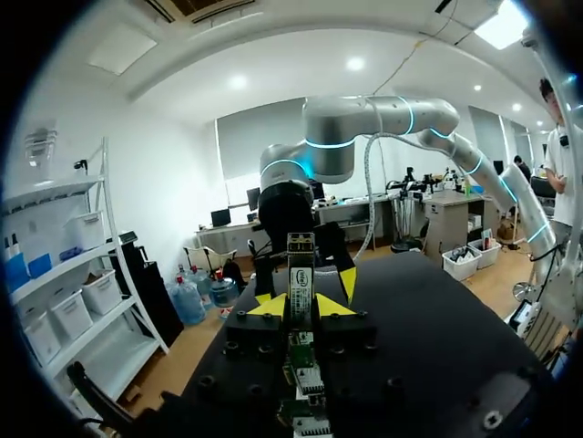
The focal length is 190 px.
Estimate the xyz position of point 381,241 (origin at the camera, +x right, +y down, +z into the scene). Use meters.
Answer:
(1.307, 0.294, 2.913)

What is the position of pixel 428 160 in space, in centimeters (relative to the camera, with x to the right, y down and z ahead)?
(217.3, -107.0, 260.3)

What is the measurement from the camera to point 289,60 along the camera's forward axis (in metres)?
1.609

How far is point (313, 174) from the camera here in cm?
37.6

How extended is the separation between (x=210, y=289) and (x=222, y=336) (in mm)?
1325

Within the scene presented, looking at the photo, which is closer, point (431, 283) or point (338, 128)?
point (338, 128)

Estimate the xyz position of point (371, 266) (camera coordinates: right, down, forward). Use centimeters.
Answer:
(25.4, 15.7, 64.6)

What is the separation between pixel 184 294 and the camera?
4.788 feet

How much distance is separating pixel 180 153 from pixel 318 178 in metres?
2.838

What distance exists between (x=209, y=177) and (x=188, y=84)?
1.783m

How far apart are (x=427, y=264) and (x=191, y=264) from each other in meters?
2.305

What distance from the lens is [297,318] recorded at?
0.104m

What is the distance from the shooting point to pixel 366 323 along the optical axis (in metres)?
0.074

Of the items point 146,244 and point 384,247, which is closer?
point 146,244

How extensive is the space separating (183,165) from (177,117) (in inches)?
32.19

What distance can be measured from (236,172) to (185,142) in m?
1.023

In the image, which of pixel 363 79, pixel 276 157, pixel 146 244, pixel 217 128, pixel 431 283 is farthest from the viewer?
pixel 217 128

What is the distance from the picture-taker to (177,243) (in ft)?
6.927

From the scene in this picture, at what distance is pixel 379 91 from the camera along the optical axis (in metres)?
2.514

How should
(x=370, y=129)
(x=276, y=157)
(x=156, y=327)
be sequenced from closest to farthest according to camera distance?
1. (x=370, y=129)
2. (x=276, y=157)
3. (x=156, y=327)

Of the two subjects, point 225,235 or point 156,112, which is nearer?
point 156,112

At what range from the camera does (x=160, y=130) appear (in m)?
1.841

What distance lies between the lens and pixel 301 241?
0.110 meters
